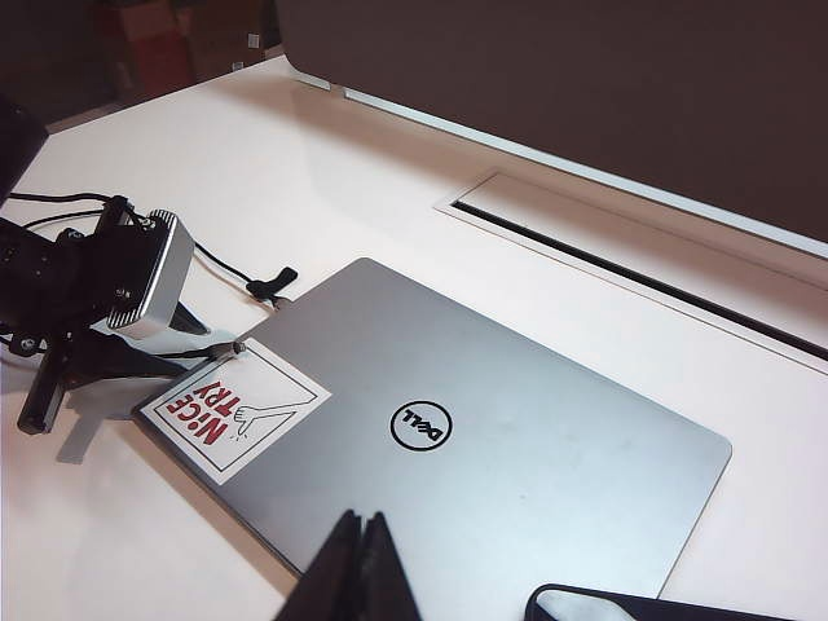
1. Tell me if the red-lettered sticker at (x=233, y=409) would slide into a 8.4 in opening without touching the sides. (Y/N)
Y
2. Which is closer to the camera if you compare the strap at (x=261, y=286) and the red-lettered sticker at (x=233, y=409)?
the red-lettered sticker
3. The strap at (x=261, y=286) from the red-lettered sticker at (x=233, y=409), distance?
about 14.5 cm
